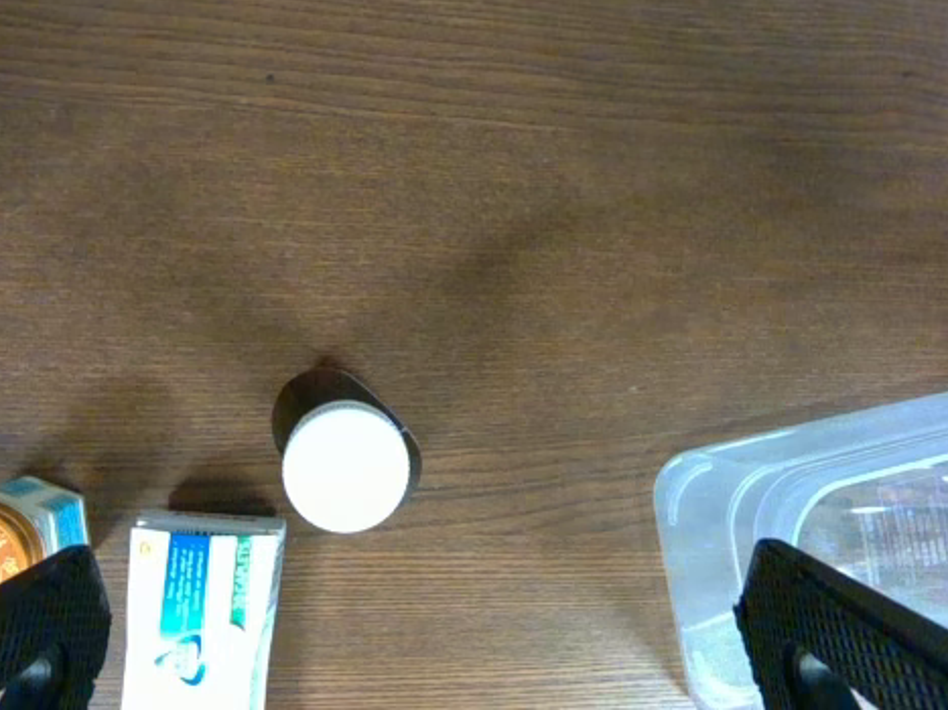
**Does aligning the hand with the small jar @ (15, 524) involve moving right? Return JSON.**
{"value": false}

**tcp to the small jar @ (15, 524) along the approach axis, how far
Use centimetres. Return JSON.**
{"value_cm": 8.7}

